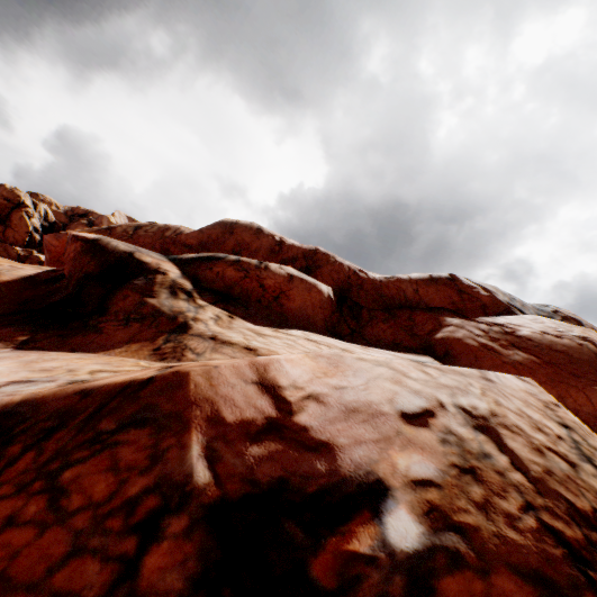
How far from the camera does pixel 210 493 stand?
2.96 meters

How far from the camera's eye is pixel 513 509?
10.7ft

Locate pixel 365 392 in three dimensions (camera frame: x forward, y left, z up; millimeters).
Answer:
(4828, -929, -1307)

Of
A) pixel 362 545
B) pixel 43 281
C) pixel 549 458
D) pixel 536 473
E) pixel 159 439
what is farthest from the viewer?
pixel 43 281

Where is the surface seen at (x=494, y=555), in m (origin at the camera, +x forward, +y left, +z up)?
(2.78, -1.61, -2.12)

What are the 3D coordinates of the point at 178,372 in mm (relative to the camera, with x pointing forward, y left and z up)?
(4296, 1431, -901)

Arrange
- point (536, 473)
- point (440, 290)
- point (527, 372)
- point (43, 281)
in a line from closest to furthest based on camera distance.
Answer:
point (536, 473) < point (527, 372) < point (43, 281) < point (440, 290)

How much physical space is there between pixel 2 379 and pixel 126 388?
3.94 meters

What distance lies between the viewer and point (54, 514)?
9.84 ft

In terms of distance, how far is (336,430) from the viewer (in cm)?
399

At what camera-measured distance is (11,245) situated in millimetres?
60304

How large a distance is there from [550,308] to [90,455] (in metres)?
23.4

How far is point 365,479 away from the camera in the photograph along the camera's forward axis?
11.0 feet

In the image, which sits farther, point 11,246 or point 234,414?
point 11,246

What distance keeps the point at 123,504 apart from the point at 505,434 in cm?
439

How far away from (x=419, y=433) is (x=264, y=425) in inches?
73.0

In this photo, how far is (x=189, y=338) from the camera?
9.86 metres

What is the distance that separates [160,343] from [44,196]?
81.6 m

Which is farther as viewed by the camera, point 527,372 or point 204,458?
point 527,372

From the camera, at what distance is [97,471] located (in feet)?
10.8

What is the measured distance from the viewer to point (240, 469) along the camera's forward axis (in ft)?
10.6

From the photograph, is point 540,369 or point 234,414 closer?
point 234,414

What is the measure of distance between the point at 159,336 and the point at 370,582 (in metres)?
8.73
